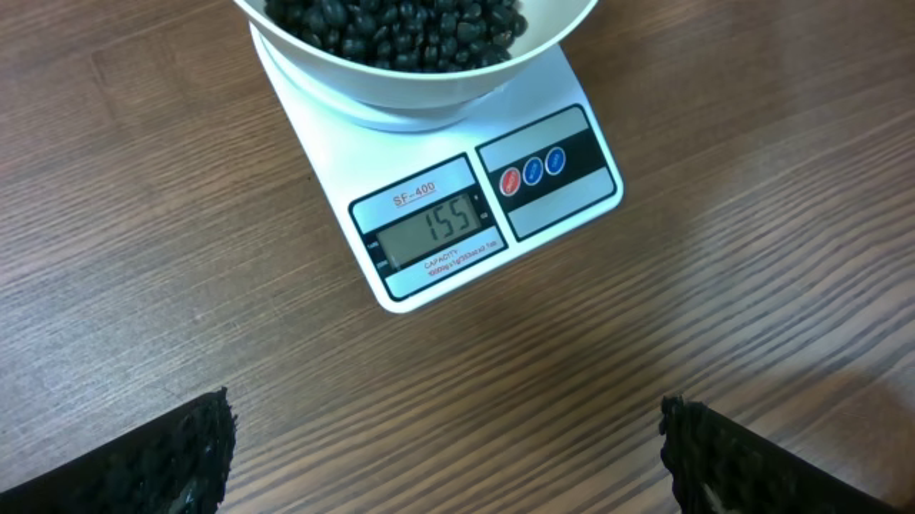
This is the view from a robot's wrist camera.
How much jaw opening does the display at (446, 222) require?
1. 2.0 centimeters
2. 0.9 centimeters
1. 2.0 centimeters
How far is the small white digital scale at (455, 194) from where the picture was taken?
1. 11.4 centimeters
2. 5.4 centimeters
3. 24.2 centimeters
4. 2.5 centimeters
3. 24.2 centimeters
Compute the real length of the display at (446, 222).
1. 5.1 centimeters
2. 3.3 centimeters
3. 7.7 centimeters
1. 5.1 centimeters
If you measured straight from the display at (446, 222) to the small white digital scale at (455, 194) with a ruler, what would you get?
1.5 centimeters
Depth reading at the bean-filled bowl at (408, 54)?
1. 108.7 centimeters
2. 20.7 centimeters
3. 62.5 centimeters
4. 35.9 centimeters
2. 20.7 centimeters
